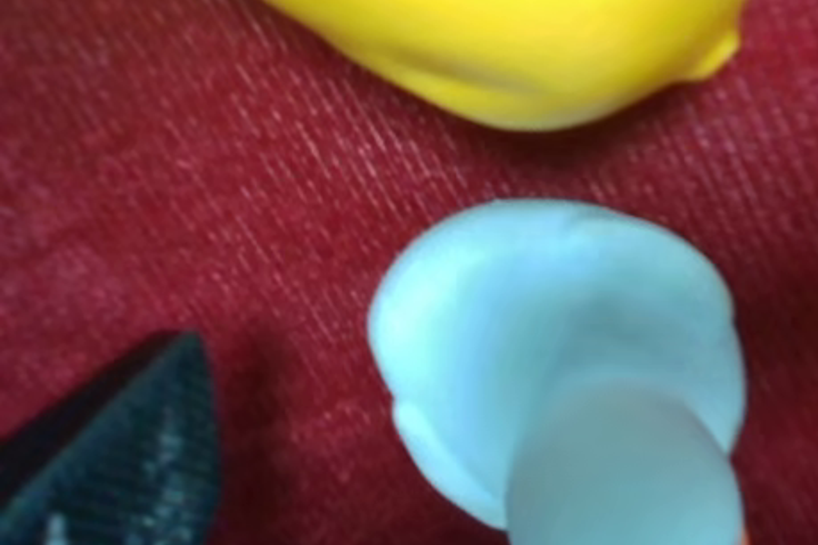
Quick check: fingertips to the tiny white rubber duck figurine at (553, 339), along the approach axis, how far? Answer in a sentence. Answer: The fingertips would come level with the tiny white rubber duck figurine at (553, 339) after a forward move of 0.009 meters.
